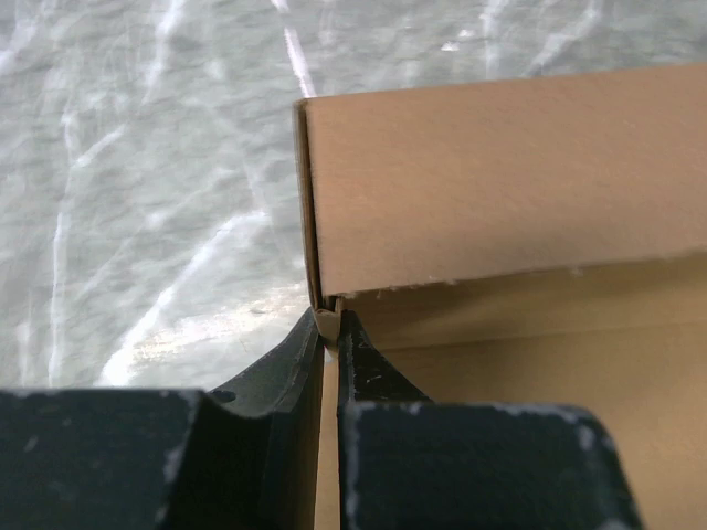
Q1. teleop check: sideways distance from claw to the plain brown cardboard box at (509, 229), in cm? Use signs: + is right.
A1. 3.9

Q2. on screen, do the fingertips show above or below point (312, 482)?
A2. above

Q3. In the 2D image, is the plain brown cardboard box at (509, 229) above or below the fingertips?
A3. above

